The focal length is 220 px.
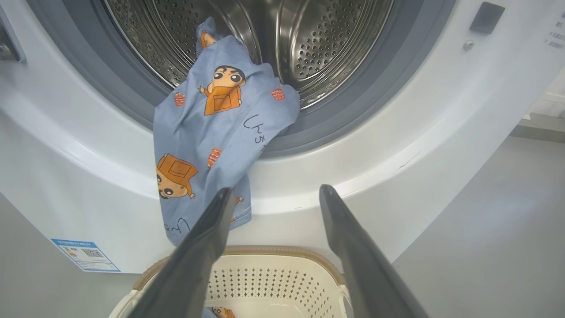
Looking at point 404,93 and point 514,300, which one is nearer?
point 404,93

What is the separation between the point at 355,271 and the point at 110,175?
0.271m

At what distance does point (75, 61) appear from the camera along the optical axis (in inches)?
7.19

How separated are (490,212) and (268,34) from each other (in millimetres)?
798

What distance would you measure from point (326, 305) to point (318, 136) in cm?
25.0

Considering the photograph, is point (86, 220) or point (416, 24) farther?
point (86, 220)

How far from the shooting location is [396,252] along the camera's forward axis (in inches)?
14.25

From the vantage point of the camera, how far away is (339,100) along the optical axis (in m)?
0.257

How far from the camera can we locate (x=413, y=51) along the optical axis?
0.188 metres

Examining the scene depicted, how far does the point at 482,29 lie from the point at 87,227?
48.5 centimetres

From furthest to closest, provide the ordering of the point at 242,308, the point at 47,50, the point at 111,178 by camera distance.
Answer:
the point at 242,308
the point at 111,178
the point at 47,50

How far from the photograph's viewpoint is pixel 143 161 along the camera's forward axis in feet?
0.808

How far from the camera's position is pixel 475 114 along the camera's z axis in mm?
209

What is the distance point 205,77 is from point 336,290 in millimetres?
314

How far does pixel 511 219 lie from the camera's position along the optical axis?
613mm

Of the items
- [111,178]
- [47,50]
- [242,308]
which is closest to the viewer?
[47,50]

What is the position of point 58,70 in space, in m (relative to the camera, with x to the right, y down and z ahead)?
(-0.193, -0.072, 0.184)

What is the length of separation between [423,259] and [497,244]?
0.240 metres

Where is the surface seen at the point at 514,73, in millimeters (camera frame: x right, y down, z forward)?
(211, -73, 186)

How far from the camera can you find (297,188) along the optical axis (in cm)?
27.7

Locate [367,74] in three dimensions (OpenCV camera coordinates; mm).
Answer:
(96, -87, 241)

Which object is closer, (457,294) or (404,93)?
(404,93)

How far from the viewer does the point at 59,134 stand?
0.689 feet
